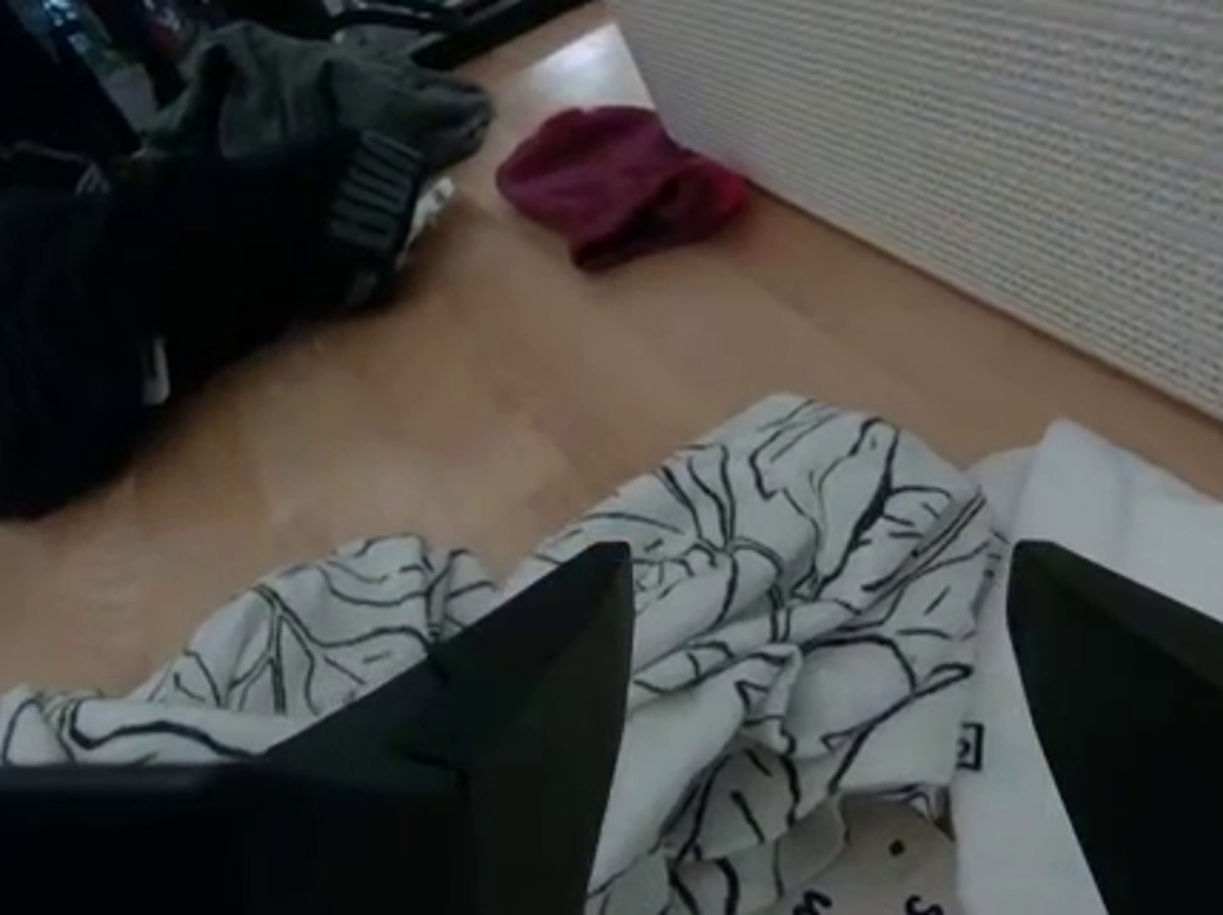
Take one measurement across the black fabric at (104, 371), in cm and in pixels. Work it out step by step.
True span ≈ 10.5 cm
Edge pixels: (78, 197), (119, 468)
Apparent span = √((119 - 78)² + (468 - 197)²) = 274 px
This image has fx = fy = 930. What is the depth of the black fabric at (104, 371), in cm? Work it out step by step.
Depth = focal length · true span / apparent span = 930 · 10.5 / 274 = 35.6 cm
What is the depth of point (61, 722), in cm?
14.7
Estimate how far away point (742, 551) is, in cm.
17.0
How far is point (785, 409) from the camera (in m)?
0.218
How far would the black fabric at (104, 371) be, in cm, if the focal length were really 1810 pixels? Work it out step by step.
Depth = focal length · true span / apparent span = 1810 · 10.5 / 274 = 69.4 cm
